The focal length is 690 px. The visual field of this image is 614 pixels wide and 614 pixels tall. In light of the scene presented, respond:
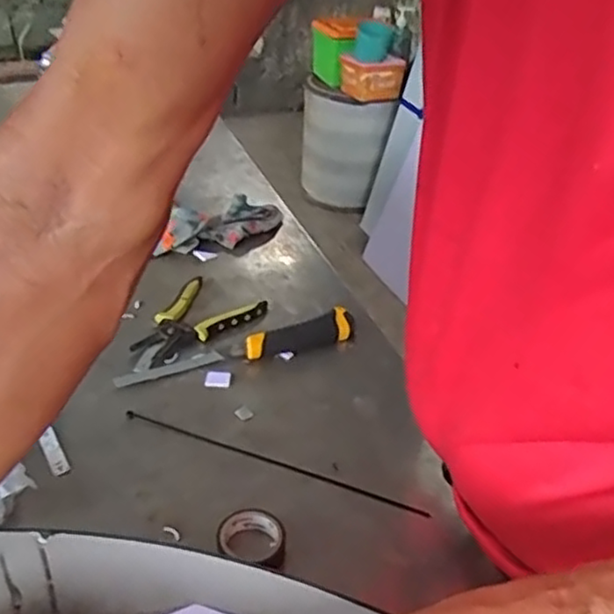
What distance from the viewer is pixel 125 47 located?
243 mm

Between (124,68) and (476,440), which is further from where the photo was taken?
(476,440)

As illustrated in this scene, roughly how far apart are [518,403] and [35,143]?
9.42 inches

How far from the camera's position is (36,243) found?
0.919 ft

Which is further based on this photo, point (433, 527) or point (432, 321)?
point (433, 527)

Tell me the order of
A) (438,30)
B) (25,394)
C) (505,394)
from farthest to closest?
(505,394), (25,394), (438,30)

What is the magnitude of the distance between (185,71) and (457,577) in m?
0.448

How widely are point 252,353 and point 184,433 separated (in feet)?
0.404

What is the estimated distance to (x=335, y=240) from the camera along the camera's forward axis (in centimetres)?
260.3

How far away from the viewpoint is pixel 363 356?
0.764 m

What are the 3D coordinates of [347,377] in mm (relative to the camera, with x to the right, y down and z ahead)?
(43, 75, 731)

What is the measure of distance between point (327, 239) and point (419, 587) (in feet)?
6.872

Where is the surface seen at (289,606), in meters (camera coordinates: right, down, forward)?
(-0.009, 0.154, 0.349)

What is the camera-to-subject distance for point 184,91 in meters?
0.256

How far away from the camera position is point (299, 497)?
58.6cm

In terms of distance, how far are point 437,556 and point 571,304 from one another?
1.162 ft

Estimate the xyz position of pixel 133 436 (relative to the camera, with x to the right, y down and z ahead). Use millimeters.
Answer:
(-163, 121, 644)

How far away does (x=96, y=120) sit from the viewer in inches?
10.30

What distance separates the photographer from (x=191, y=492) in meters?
0.587

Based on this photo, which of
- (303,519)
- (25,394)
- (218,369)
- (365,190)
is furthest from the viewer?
(365,190)

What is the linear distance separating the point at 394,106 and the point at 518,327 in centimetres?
249.4

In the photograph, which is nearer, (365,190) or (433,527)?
(433,527)

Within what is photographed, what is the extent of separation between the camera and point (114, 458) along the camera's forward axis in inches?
24.31
